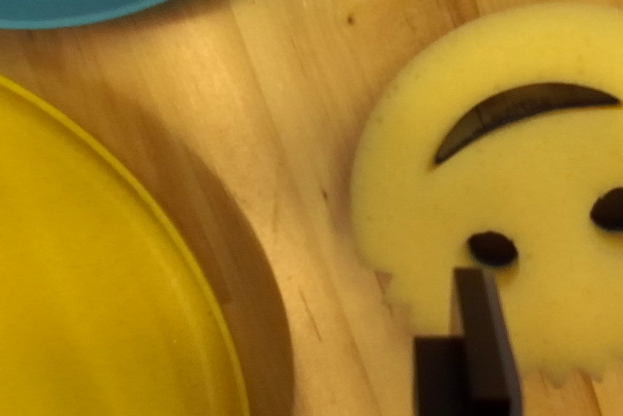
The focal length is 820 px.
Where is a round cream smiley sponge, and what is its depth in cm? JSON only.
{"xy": [550, 146], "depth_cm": 20.7}
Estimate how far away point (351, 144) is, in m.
0.25
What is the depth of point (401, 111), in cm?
21.1
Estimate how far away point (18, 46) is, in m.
0.26
